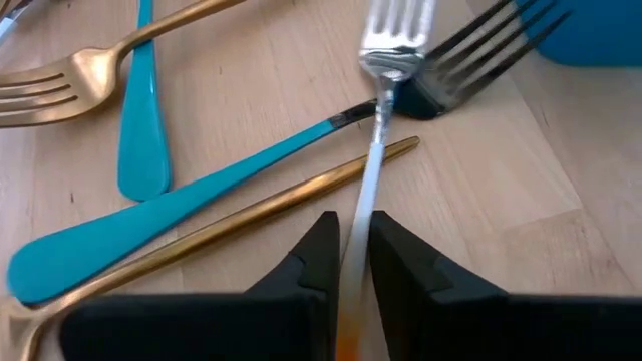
1. From where this photo was taken, how far away is pixel (299,236)?
Its depth is about 105 mm.
2. Quick one: depth of pixel (328,237)?
It's roughly 85 mm from the lens.
3. Please report the distance between the lens and pixel (546,103).
Estimated at 125 mm.
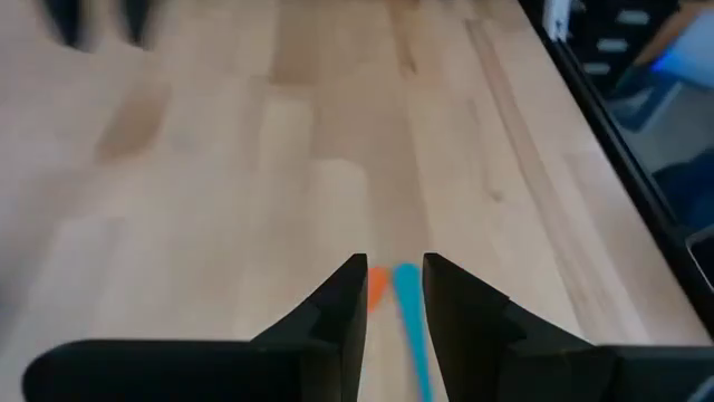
4. From where this photo was taken, how far away is pixel (580,26)?
Its depth is about 539 mm.
5. Quick one: depth of pixel (20,195)?
It's roughly 281 mm from the lens.
6. Please report the distance between the lens and pixel (15,180).
Estimated at 289 mm.
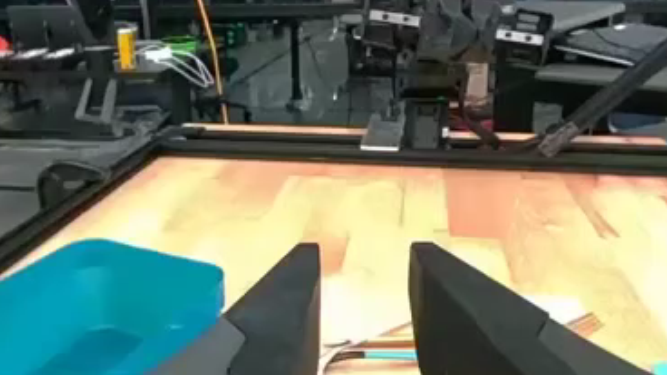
7. From where this photo was taken, how far away is pixel (397,321)?
Its depth is about 433 mm.
8. Quick one: depth of pixel (51,234)?
It's roughly 564 mm from the lens.
9. Please report the distance between the lens and pixel (450,270).
Estimated at 93 mm.
